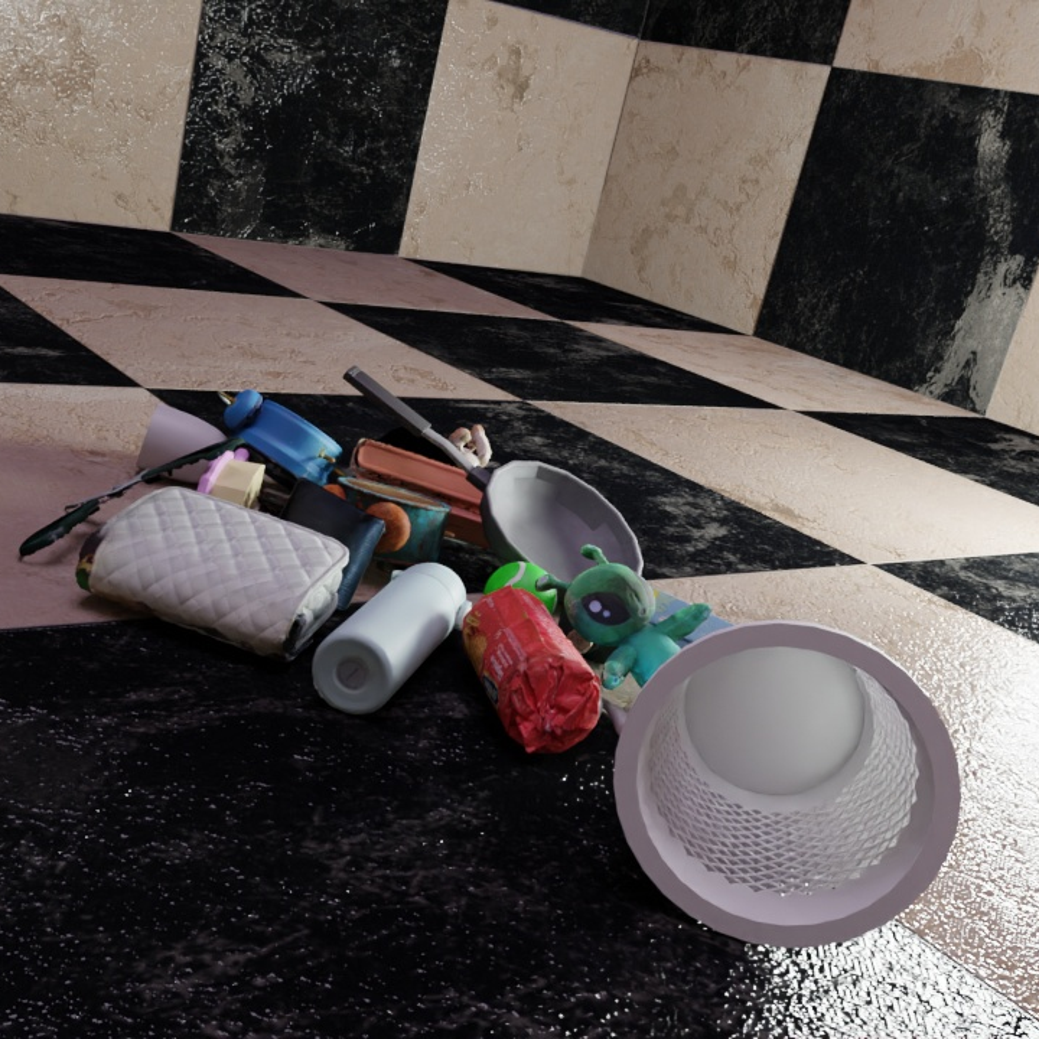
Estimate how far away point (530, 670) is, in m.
0.983
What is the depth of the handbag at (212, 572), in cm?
108.2
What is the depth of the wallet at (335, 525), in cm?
117.6
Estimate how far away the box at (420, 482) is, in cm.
136.3
